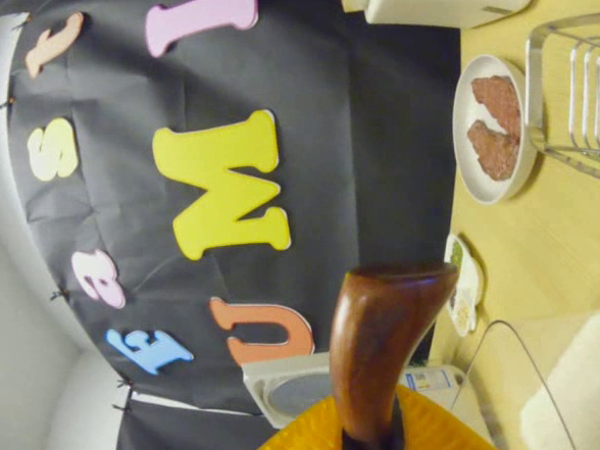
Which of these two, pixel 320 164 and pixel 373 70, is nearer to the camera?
pixel 373 70

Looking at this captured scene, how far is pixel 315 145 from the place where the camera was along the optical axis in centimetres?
67.2

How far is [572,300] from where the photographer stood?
231mm

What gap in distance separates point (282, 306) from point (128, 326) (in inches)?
24.50

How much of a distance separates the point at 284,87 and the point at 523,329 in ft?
2.120

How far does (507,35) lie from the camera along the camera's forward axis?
0.295 metres

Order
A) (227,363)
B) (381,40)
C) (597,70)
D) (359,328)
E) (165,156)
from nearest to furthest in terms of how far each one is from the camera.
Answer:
(359,328), (597,70), (381,40), (165,156), (227,363)

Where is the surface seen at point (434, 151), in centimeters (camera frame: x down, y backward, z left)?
(-18.1, -63.1, -27.3)

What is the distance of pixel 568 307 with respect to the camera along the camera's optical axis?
0.237 metres

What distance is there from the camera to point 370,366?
7.8 centimetres

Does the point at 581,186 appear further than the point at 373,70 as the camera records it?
No

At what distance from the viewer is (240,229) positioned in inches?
30.83

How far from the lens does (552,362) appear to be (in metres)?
0.244

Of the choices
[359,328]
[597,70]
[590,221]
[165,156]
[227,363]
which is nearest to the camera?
[359,328]

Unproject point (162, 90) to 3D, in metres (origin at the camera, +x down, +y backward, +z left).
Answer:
(-0.357, -0.661, 0.334)

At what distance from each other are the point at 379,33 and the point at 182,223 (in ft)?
2.191

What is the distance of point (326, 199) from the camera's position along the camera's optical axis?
719 mm

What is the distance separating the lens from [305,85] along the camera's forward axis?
61.9cm

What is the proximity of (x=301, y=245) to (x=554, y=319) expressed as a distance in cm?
58.5

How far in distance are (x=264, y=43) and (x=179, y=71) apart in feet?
0.682

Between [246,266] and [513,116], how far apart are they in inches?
27.53

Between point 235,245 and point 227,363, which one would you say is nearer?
point 235,245

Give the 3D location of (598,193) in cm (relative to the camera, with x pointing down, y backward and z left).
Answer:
(-4.0, -19.3, -25.0)
